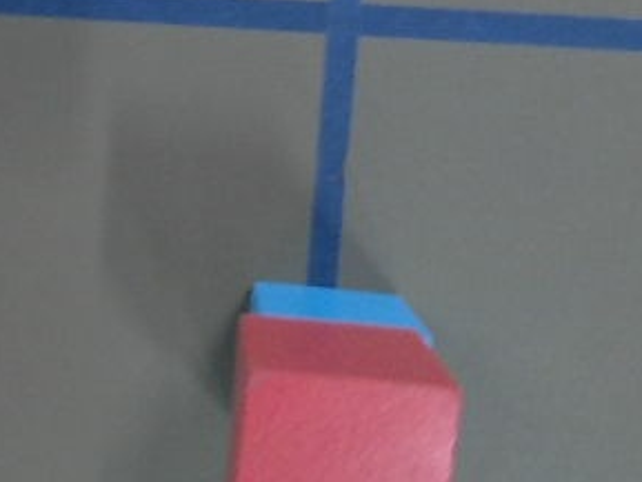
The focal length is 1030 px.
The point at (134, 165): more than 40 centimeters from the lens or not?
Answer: Nope
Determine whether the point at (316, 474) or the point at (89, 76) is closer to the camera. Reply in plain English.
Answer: I'd say the point at (316, 474).
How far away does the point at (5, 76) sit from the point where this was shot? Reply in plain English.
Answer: It's roughly 27 centimeters from the lens.
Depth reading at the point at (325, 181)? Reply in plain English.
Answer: Roughly 29 centimeters from the viewpoint.
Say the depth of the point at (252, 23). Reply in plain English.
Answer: That's 28 centimeters.
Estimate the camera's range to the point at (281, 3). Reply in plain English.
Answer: It's about 28 centimeters away.
